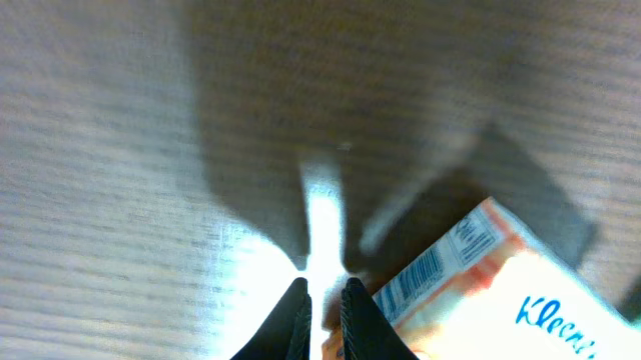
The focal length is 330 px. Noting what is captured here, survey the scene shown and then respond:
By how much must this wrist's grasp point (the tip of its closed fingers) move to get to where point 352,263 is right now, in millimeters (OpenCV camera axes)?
(10, -8, 4)

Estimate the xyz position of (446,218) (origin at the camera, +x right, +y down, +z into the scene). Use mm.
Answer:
(35, 11, 93)

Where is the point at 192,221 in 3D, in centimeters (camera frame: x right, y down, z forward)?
(-3.7, 1.2, 9.1)

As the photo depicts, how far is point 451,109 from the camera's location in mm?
79

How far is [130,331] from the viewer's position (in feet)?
0.364

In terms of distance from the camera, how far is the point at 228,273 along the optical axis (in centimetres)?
10.0

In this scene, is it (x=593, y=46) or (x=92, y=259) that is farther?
(x=92, y=259)

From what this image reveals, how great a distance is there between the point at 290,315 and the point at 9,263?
0.296ft

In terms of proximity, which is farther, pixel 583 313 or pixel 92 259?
pixel 92 259

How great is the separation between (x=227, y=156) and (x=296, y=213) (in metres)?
0.024

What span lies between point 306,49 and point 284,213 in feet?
0.142

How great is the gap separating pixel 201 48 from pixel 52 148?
4.7 cm

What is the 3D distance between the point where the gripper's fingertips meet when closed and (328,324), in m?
0.023

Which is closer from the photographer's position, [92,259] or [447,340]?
[447,340]

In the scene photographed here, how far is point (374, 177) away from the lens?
0.086 m

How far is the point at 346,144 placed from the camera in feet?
0.269

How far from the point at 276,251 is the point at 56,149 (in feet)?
0.205

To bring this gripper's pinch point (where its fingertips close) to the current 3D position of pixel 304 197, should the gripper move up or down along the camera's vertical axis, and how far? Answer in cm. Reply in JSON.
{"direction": "up", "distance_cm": 2.9}

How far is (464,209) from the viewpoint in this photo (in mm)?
92

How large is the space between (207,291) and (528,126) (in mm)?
104

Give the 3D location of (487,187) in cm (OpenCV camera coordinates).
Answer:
(4.5, 0.2, 8.9)

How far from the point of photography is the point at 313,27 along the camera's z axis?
0.229ft

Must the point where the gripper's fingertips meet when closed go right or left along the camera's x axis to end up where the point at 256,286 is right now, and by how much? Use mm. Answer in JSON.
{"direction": "left", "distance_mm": 20}

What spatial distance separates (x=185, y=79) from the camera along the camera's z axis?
74 mm

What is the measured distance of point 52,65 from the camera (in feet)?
0.235
